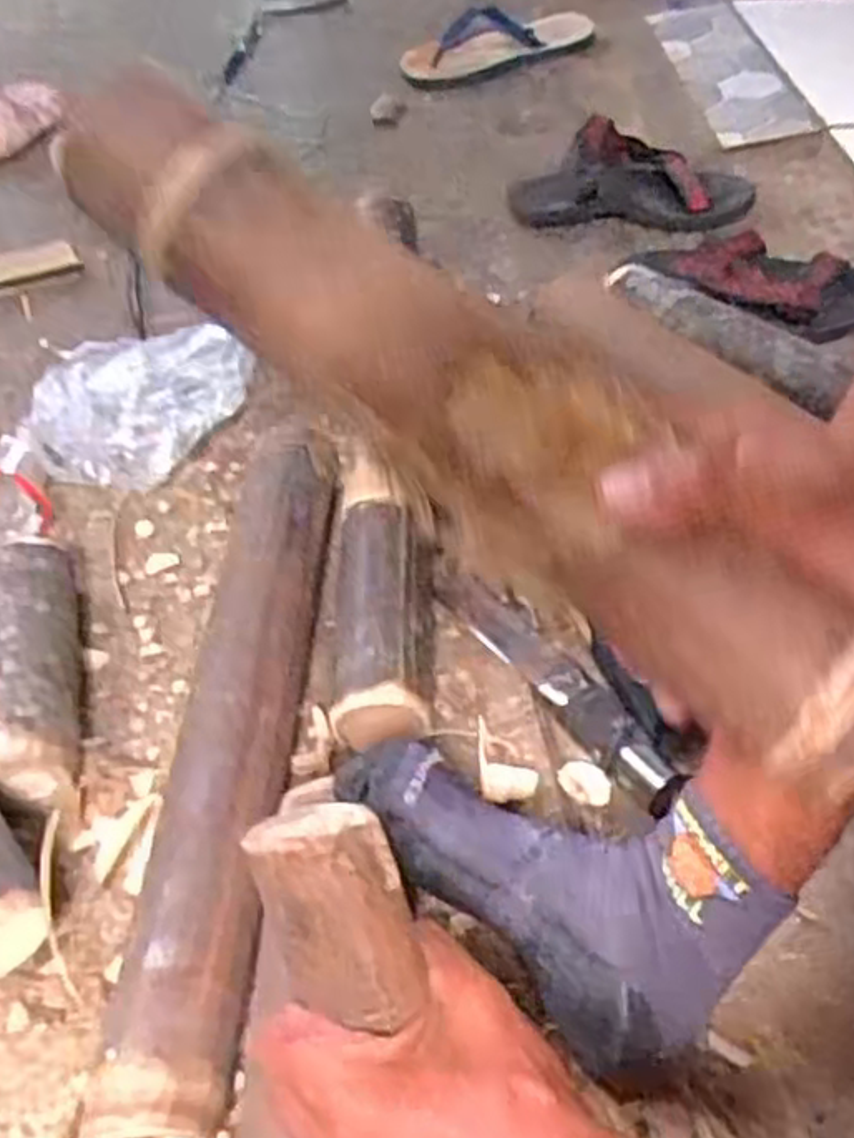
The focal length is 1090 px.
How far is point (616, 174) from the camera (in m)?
1.147
